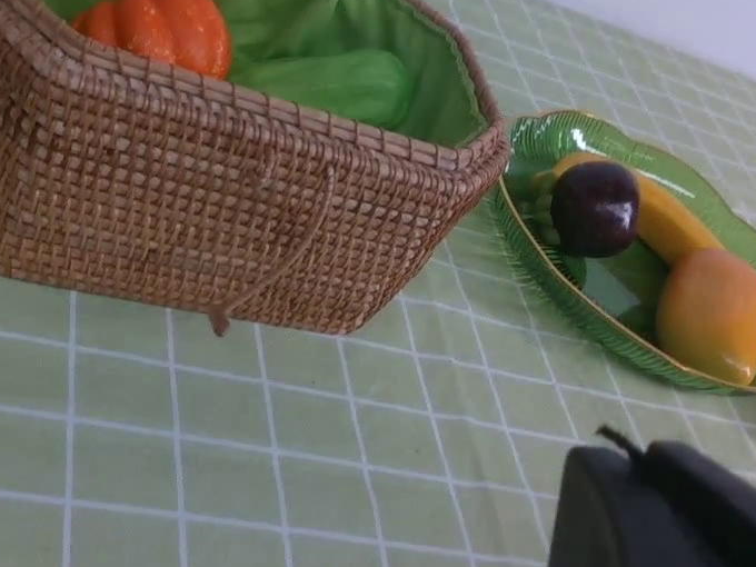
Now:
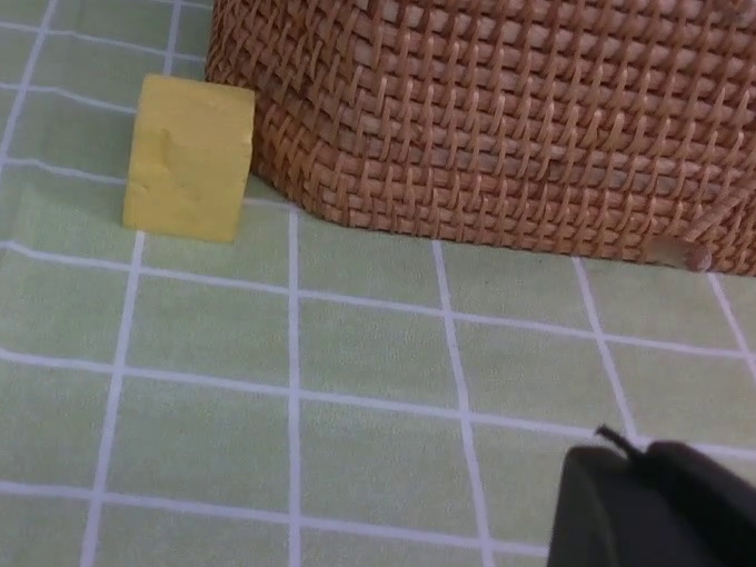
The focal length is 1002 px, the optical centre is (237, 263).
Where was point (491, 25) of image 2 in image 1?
[109, 169]
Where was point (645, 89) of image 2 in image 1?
[207, 215]
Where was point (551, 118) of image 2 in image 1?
[149, 226]
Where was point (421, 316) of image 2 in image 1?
[54, 347]
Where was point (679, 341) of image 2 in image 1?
[222, 371]
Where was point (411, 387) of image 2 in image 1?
[37, 399]
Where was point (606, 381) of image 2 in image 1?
[167, 398]
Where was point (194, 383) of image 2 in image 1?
out of view
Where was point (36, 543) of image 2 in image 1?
out of view
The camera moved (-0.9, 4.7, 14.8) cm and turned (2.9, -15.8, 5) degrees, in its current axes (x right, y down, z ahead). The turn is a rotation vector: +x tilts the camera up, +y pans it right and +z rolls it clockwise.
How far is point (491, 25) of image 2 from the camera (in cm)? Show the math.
Match in image 1: (109, 169)
Lens distortion: small
Without the rotation = (109, 169) rotated by (-2.9, 15.8, -5) degrees = (381, 219)
Disparity in y = 219 − 25 = 194 px
Pixels from centre = 219 − 263 = -44 px
Depth = (focal length × move down − pixels from centre × move ahead) ÷ disparity = (1002 × 4.7 − (-44) × 14.8) ÷ 194 = (4709.4 − (-651.2)) ÷ 194 = 5360.6 ÷ 194 = 27.6 cm
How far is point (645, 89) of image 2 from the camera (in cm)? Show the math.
Match in image 1: (207, 215)
Lens distortion: small
Without the rotation = (207, 215) rotated by (-2.9, 15.8, -5) degrees = (486, 256)
Disparity in y = 256 − 89 = 167 px
Pixels from centre = 256 − 263 = -7 px
Depth = (focal length × move down − pixels from centre × move ahead) ÷ disparity = (1002 × 4.7 − (-7) × 14.8) ÷ 167 = (4709.4 − (-103.6)) ÷ 167 = 4813 ÷ 167 = 28.8 cm
